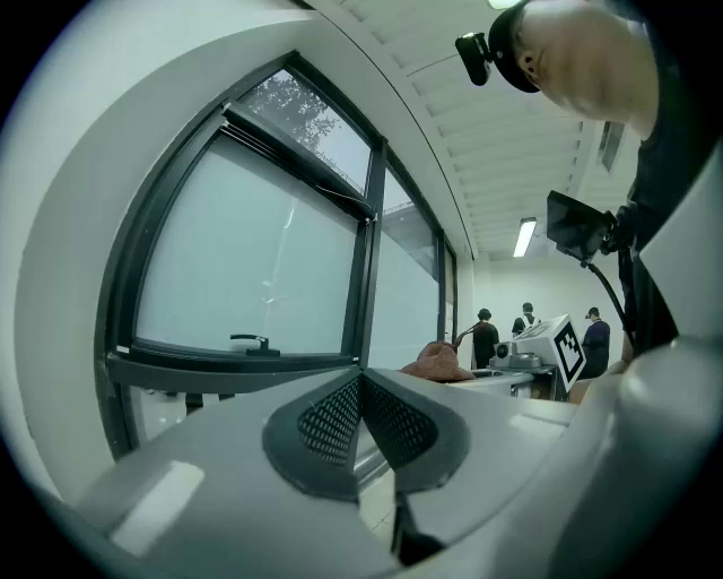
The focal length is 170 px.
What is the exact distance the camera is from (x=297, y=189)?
2.242ft

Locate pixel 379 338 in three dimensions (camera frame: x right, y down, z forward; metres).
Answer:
(0.111, 0.339, 1.072)

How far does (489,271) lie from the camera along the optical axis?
9.635ft

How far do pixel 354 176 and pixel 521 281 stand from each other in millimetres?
3657

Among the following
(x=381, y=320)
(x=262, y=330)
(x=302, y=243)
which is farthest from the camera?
(x=381, y=320)

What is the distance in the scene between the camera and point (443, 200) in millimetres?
1877

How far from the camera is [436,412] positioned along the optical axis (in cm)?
5.8

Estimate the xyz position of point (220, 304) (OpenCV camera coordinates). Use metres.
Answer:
(-0.447, 0.059, 0.450)

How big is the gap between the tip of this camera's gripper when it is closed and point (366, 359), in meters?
0.78

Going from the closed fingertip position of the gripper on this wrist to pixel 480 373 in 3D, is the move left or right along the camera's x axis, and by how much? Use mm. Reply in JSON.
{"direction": "right", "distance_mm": 137}

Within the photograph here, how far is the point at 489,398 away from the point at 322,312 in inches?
29.17

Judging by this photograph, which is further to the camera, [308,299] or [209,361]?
[308,299]

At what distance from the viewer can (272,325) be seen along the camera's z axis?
0.58 m

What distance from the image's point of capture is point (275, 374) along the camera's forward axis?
498mm

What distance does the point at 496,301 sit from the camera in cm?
278.9

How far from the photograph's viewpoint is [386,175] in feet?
4.40

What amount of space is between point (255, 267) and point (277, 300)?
0.472 ft

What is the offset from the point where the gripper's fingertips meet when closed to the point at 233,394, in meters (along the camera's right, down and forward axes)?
(-0.390, 0.267, 0.276)

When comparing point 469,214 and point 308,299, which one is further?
point 469,214

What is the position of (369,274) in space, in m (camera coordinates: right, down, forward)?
(0.043, -0.064, 0.895)

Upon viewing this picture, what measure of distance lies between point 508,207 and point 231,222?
3021 millimetres

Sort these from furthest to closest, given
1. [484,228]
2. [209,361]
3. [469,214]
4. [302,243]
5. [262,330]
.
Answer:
[484,228] → [469,214] → [302,243] → [262,330] → [209,361]

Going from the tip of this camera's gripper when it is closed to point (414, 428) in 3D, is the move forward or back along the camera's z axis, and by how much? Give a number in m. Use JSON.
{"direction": "back", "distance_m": 0.048}

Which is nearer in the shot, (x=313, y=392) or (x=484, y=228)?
(x=313, y=392)

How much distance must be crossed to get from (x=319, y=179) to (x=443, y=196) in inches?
68.86

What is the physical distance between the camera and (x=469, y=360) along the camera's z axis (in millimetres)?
2493

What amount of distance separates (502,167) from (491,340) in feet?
7.62
